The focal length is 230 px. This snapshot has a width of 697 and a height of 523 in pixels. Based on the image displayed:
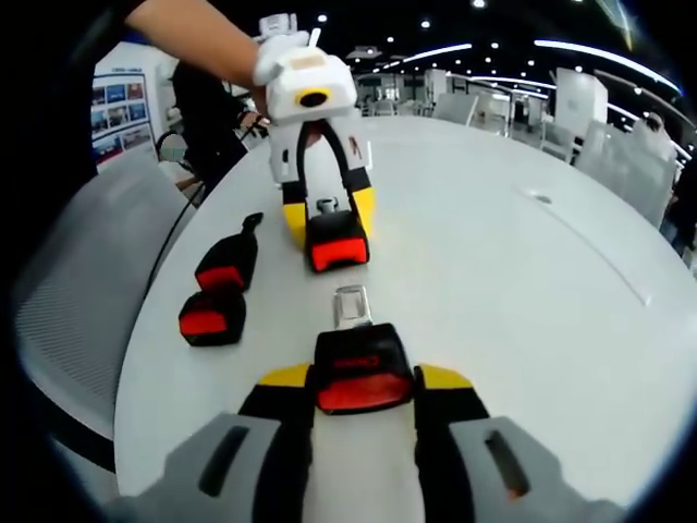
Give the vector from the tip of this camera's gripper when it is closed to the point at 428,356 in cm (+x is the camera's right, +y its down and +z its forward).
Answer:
(4.2, -0.6, 0.8)

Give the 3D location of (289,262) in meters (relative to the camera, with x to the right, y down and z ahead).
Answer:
(-0.065, -0.007, 0.216)

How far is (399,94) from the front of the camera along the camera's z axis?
4528 mm

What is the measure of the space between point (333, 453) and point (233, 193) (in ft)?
1.528

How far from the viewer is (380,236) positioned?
23.5 cm

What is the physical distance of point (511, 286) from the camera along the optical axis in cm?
16.9

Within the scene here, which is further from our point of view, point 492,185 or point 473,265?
point 492,185

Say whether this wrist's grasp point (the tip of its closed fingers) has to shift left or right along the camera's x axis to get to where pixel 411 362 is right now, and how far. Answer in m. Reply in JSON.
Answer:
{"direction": "right", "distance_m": 0.030}

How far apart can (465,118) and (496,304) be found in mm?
1336

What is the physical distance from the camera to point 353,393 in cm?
9.8

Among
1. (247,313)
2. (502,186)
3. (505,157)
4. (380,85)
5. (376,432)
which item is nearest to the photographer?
(376,432)

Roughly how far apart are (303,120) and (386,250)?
0.142 metres

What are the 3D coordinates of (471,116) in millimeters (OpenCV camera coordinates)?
(650, -866, 972)

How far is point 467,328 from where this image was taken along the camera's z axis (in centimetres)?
14.5

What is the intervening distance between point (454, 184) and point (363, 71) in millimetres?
6382

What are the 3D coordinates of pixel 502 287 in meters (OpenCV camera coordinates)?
(0.126, 0.016, 0.169)

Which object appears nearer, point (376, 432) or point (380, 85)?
point (376, 432)

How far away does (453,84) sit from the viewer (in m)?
4.122

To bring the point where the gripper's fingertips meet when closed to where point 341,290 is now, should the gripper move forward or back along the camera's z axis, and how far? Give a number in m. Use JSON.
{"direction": "forward", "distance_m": 0.048}

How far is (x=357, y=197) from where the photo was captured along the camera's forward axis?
20.6 cm

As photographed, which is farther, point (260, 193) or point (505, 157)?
point (505, 157)

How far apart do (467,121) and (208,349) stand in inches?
56.37

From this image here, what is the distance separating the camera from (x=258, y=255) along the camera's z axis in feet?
0.749

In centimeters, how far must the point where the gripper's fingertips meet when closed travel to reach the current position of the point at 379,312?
5.1

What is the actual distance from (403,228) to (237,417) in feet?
0.750

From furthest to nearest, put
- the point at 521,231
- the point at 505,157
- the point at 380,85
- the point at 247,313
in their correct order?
the point at 380,85 > the point at 505,157 > the point at 521,231 > the point at 247,313

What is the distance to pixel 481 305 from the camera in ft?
0.517
